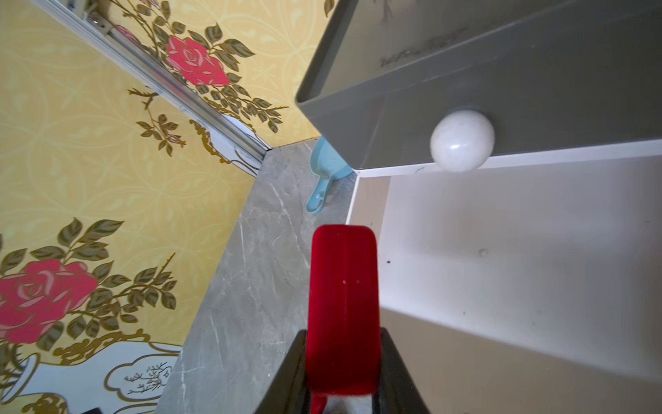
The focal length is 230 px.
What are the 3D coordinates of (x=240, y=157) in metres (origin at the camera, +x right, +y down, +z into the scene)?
(-0.282, -0.137, 0.672)

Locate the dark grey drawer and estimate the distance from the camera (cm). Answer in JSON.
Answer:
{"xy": [465, 71], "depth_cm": 9.7}

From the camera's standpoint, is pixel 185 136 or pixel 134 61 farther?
pixel 185 136

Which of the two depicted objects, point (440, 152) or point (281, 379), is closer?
point (281, 379)

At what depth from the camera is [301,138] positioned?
0.598 meters

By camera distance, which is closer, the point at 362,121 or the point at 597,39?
the point at 597,39

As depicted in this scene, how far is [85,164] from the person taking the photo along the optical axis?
1.402ft

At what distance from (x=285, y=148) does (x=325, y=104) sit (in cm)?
48.4

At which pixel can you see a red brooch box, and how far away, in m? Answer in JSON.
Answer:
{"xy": [342, 286], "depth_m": 0.078}

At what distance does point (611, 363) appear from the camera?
4.92 inches

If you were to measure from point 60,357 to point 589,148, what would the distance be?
0.720 m

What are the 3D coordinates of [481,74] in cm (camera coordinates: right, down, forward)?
(5.9, -5.1, 9.6)

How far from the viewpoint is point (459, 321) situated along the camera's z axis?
0.171 m

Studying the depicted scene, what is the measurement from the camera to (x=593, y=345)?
0.131 m

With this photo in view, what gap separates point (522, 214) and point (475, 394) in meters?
0.121

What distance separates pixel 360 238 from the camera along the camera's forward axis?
84mm

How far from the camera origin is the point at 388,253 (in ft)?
0.723

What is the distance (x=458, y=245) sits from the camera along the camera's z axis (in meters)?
0.189

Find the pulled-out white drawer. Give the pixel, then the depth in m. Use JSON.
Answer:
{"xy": [502, 258], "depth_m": 0.170}

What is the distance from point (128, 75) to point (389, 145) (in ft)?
1.982
